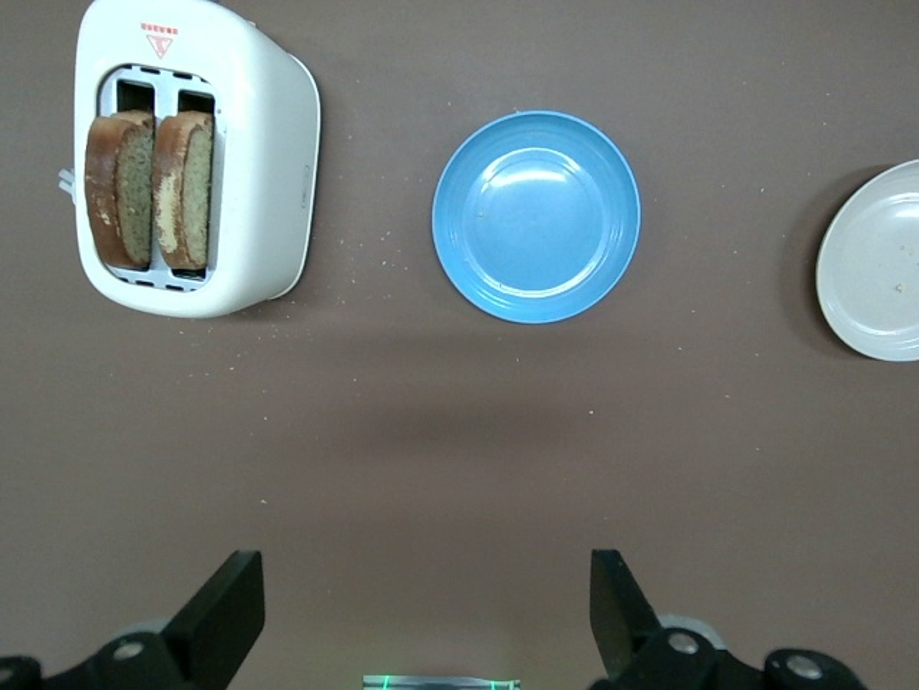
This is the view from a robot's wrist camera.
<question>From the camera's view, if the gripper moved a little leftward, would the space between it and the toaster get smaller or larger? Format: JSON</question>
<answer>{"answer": "smaller"}</answer>
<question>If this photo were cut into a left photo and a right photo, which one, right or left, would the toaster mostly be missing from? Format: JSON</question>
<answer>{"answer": "right"}</answer>
